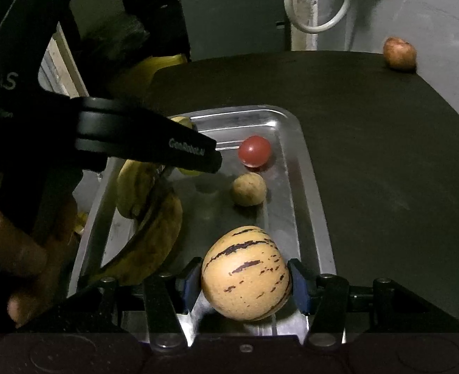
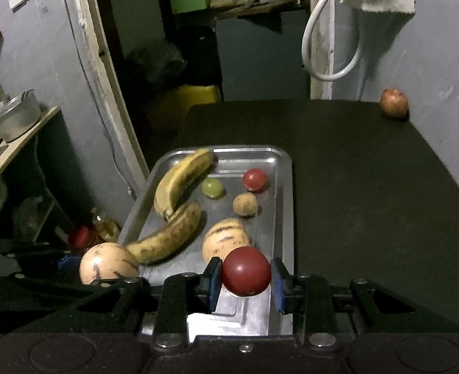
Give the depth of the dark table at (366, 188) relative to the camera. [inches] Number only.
13.0
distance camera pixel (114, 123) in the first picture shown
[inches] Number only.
3.7
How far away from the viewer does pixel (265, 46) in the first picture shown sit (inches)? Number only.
40.2
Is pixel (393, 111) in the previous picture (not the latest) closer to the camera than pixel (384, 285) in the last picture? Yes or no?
no
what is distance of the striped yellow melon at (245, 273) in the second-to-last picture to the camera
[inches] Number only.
4.5
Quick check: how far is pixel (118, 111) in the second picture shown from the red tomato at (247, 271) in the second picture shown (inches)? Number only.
36.6
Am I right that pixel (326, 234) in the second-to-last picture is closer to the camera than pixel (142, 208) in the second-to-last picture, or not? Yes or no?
yes
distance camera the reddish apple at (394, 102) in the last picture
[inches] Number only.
16.9
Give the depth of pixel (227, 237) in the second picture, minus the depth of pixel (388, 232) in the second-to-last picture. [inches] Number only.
1.9
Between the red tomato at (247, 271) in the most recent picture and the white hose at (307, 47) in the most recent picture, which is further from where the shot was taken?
white hose
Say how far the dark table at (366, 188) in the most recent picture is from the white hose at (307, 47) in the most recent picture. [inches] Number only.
16.7
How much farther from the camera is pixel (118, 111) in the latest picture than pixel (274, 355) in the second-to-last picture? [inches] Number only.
33.2
